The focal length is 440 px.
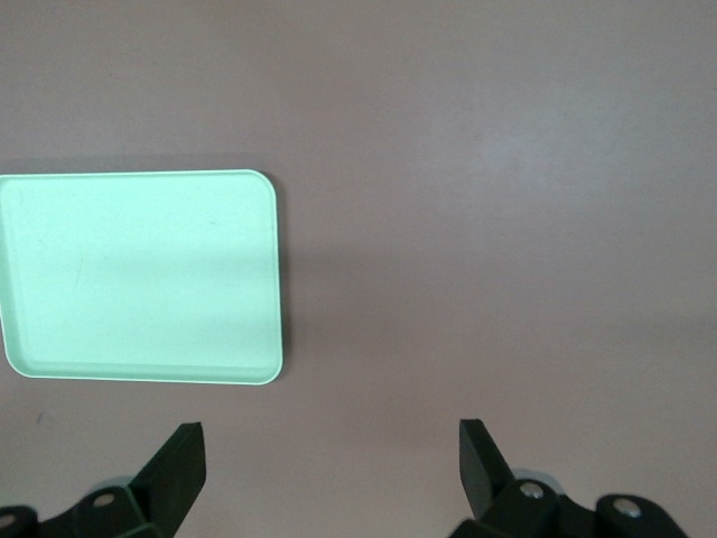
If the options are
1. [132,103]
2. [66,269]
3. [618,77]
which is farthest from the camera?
[66,269]

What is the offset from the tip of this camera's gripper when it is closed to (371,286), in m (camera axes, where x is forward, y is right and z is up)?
(0.354, 0.023, 0.041)

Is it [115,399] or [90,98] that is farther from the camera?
[115,399]

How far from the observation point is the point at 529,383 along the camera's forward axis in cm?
52.0

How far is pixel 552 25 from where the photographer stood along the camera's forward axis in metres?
0.449

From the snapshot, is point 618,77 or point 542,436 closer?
point 618,77

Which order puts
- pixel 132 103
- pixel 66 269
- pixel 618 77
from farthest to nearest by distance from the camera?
1. pixel 66 269
2. pixel 132 103
3. pixel 618 77

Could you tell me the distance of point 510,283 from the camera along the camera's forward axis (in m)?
0.501

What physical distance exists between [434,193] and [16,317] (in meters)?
0.563

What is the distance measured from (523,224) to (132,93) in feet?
1.569

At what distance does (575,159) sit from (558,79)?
0.087 metres

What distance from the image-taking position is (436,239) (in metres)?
0.501

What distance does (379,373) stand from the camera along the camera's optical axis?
1.762 ft

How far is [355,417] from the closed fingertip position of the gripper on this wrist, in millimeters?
407

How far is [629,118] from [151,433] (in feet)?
2.291

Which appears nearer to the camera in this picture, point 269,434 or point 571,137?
point 571,137

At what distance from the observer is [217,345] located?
0.547 metres

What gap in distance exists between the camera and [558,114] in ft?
1.524

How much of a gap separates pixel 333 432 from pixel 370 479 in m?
0.081

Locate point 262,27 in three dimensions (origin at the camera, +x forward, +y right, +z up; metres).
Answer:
(0.478, -0.110, 0.270)

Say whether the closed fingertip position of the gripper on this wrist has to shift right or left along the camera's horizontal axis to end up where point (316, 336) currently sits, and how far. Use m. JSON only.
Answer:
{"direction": "left", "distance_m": 0.045}

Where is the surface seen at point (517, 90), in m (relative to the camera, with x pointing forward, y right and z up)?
(0.464, 0.168, 0.194)

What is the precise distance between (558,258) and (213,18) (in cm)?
47.4

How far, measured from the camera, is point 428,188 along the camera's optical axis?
49.2 centimetres

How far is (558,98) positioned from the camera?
46.1 cm

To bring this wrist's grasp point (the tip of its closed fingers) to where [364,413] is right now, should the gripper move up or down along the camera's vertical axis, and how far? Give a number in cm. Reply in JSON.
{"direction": "down", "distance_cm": 12.0}

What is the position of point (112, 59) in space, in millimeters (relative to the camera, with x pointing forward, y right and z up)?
(500, -290, 246)
